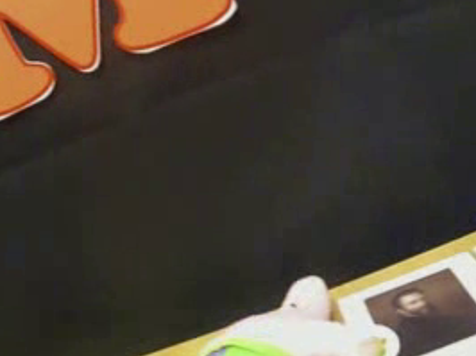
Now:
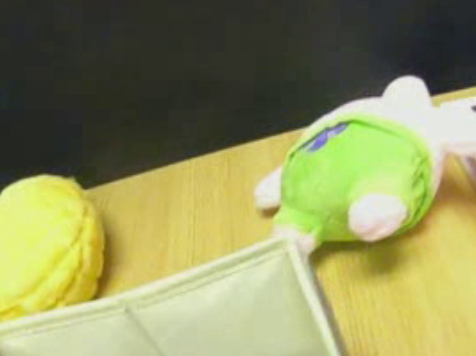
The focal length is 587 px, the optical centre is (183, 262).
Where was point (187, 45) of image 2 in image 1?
[123, 252]
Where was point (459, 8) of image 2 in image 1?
[370, 186]
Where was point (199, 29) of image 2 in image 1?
[132, 237]
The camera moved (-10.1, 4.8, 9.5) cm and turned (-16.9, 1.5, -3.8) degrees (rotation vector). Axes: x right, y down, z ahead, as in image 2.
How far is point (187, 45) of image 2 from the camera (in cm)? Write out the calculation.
Same point in image 1: (123, 252)
Lens distortion: too large to triangulate
Estimated depth: about 68.2 cm
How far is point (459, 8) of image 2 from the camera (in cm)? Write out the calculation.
Same point in image 1: (370, 186)
Lens distortion: too large to triangulate
Estimated depth: about 59.7 cm
